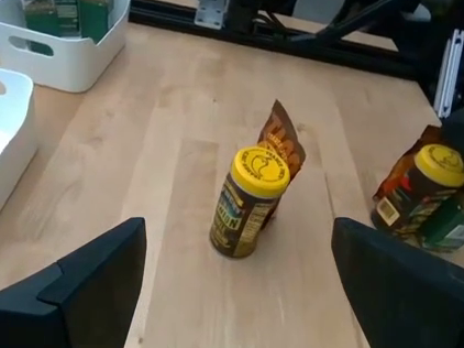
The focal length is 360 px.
The packet located at (285, 148) lies roughly 22.5 cm from the fingertips.
To center on the yellow-lidded jar located at (252, 199), the arm must translate right.
For the fingertips to be even with the yellow-lidded jar located at (252, 199), the arm must advance 16.8 cm.
